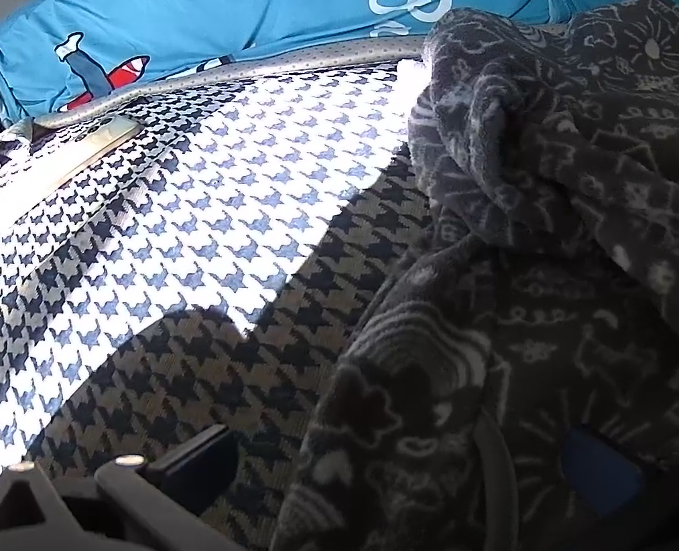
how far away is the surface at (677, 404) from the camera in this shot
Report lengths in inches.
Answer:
5.1 in.
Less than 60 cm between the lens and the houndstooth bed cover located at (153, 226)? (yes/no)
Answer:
Yes.
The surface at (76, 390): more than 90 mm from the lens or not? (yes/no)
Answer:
Yes.
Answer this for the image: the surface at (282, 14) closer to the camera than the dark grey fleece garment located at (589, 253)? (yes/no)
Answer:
No.
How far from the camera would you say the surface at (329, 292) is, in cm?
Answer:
23.1 cm.
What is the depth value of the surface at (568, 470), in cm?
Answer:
11.9 cm.
